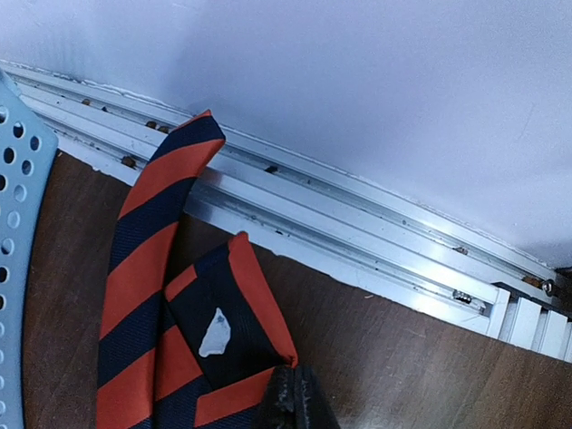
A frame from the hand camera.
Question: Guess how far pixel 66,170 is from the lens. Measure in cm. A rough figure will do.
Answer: 15 centimetres

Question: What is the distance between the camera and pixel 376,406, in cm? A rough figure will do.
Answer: 11 centimetres

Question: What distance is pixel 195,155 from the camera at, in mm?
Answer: 133 millimetres

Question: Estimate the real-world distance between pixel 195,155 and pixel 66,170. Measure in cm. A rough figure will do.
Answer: 9 centimetres

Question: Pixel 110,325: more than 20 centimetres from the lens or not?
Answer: No

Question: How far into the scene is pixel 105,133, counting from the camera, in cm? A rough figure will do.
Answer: 18 centimetres

